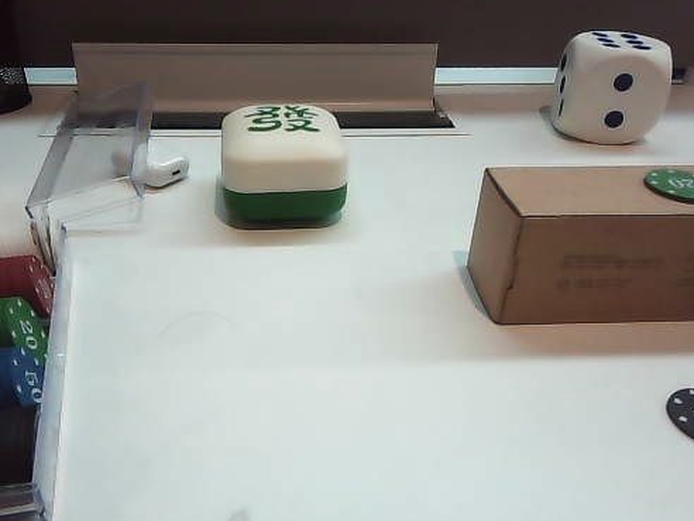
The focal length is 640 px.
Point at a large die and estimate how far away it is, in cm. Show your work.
Location: (614, 76)
Edges: (603, 142), (620, 32)
Size in pixels = √((620 - 603)² + (142 - 32)²) = 111 px
Physical size ≈ 9.9 cm
Distance = focal length × physical size / size in pixels = 640 × 9.9 / 111 = 57.1 cm
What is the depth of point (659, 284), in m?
0.351
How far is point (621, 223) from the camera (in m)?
0.330
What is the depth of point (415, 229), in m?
0.451
